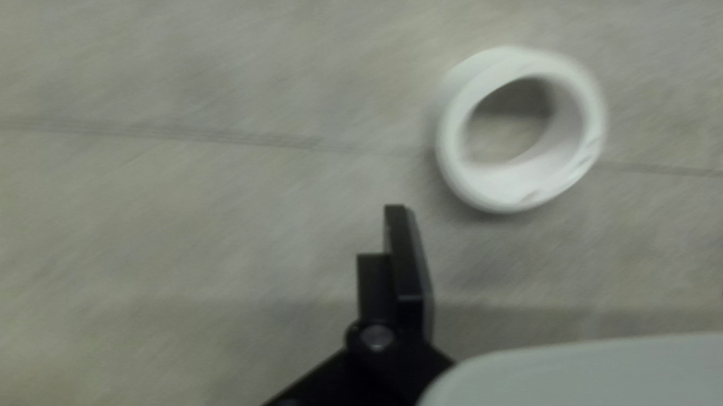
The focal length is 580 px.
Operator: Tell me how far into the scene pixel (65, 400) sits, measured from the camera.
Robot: 29.7cm
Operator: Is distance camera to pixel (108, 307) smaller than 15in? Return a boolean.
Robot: true
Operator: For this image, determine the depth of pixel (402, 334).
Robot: 10.6cm
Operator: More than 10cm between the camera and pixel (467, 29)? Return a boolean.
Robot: true
